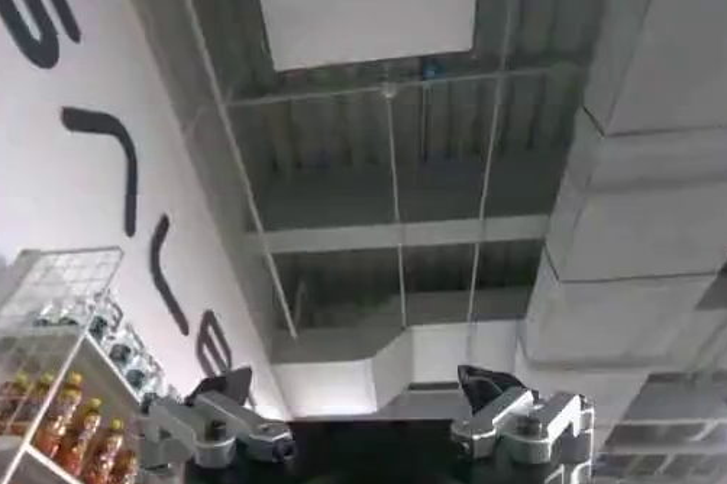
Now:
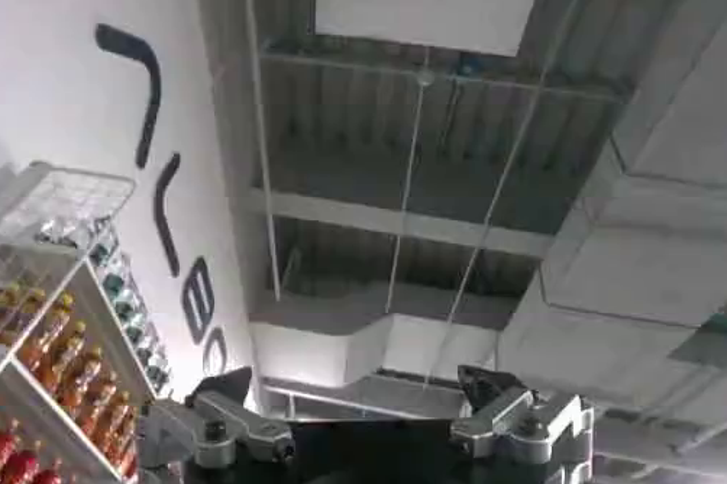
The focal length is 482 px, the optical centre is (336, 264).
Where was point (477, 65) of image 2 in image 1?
[438, 67]
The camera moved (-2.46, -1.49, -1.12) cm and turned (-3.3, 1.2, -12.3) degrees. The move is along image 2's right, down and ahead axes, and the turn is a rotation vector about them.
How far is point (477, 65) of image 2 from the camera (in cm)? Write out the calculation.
Same point in image 1: (438, 67)
Lens distortion: small
Corrected for the turn = (438, 67) rotated by (3.3, -1.2, 12.3) degrees = (473, 61)
Shift in x = 473 − 477 = -4 px, too small to triangulate
Depth by eye ≈ 212.6 cm
